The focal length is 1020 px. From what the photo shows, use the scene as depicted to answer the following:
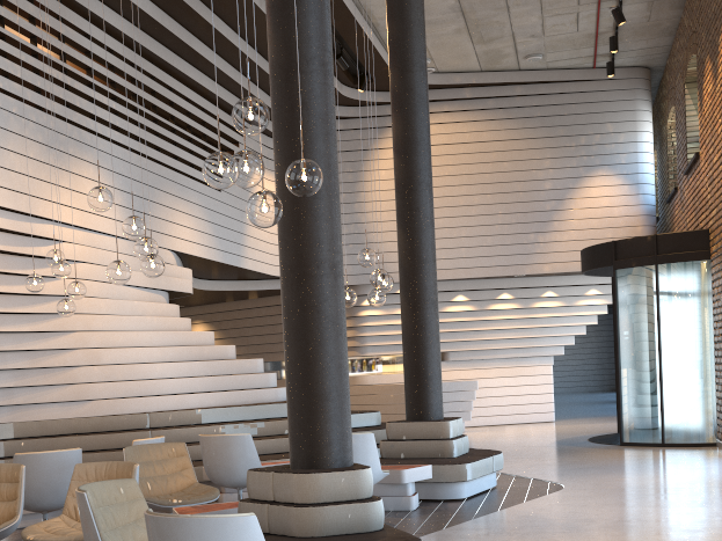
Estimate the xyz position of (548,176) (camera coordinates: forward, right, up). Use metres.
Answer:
(18.47, 3.21, 1.58)

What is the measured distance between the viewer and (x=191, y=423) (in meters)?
10.9

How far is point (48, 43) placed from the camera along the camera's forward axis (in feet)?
34.2

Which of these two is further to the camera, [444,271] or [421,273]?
[444,271]

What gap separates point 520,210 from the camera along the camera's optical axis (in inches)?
724

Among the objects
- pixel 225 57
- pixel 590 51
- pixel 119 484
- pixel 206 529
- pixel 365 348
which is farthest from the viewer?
pixel 365 348

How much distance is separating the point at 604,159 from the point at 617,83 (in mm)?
1288

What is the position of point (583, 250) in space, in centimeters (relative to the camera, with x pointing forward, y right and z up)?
(1517, 316, 25)

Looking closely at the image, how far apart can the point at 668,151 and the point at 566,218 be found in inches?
87.7

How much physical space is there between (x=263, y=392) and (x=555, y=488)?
11.9ft

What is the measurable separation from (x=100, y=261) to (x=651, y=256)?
722 centimetres

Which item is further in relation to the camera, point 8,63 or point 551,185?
point 551,185

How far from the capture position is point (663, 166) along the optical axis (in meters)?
19.8

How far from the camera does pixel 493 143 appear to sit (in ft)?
60.7

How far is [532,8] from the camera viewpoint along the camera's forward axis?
1525 cm

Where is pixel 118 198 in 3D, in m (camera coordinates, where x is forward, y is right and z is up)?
(11.53, -2.73, 0.81)

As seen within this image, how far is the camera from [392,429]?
10077 millimetres

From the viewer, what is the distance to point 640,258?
552 inches

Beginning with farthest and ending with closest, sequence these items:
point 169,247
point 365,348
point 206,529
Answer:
point 365,348 > point 169,247 > point 206,529

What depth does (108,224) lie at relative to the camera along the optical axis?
1120 centimetres

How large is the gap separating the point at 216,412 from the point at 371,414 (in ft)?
6.51

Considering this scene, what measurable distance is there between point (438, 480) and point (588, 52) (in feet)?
33.9

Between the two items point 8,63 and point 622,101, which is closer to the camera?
point 8,63
